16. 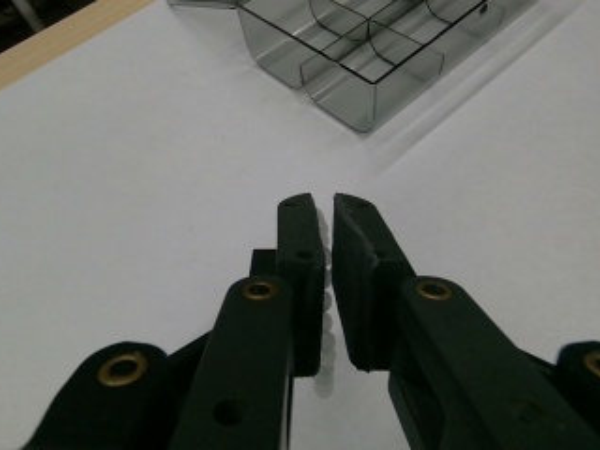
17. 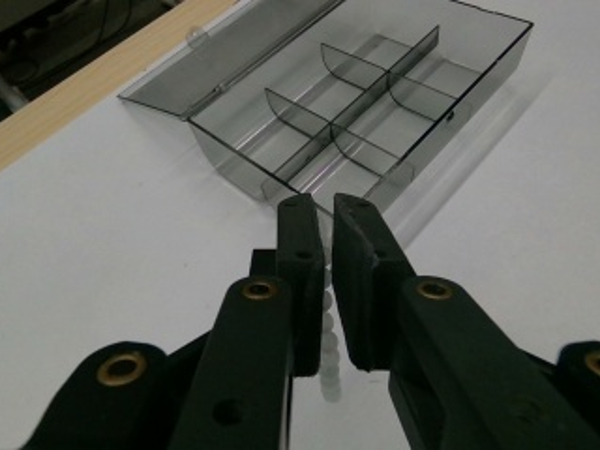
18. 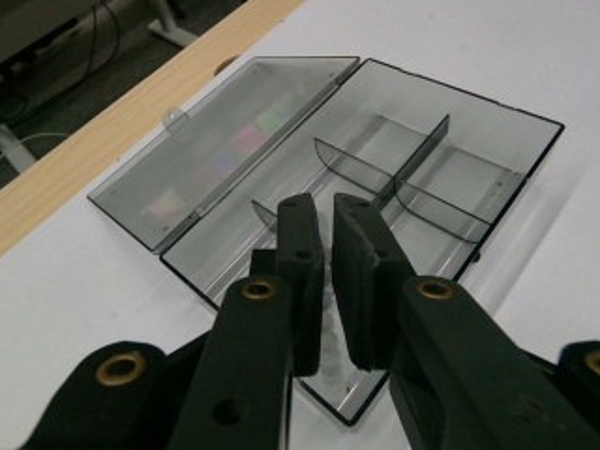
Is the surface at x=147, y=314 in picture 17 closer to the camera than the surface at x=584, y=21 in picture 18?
yep

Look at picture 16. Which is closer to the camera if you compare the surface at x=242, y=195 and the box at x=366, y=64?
surface at x=242, y=195

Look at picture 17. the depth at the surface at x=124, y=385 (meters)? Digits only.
0.057

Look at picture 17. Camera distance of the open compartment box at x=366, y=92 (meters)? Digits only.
0.266

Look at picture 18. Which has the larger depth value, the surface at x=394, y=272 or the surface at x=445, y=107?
surface at x=445, y=107

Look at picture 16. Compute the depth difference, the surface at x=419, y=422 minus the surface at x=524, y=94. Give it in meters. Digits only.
-0.179

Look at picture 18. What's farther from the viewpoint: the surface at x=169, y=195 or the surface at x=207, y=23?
surface at x=207, y=23

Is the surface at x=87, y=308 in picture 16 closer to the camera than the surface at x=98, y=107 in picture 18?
yep

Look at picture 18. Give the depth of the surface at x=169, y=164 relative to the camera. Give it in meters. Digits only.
0.302

